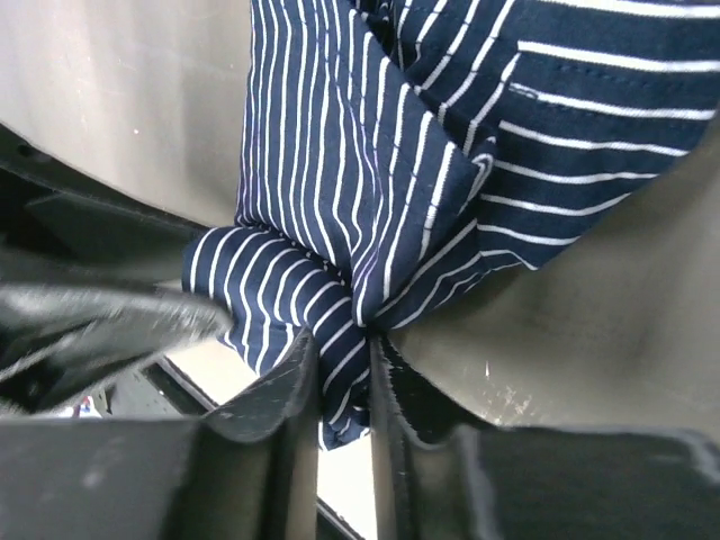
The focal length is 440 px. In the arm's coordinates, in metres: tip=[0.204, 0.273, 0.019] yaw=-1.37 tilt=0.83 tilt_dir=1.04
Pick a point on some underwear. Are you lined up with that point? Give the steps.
Underwear: at (372, 147)
Spot straight below the gripper: (371, 320)
Gap right in the image: about 0.016 m
Gap up in the image: about 0.062 m
Image right, in the arm's axes = (cos(yaw), sin(yaw)) = (cos(-1.37), sin(-1.37)) = (0.199, -0.980)
Image up, in the arm's axes = (-sin(yaw), cos(yaw)) = (0.980, 0.199)
Move = gap right * image right + gap up * image up = 0.016 * (0.199, -0.980) + 0.062 * (0.980, 0.199) = (0.064, -0.003) m
Target = tip + move = (0.204, 0.273) + (0.064, -0.003) = (0.268, 0.270) m
Distance to move = sqrt(0.064^2 + (-0.003)^2) = 0.064 m
Lined up (within 0.02 m)? 0.064 >= 0.02, so no
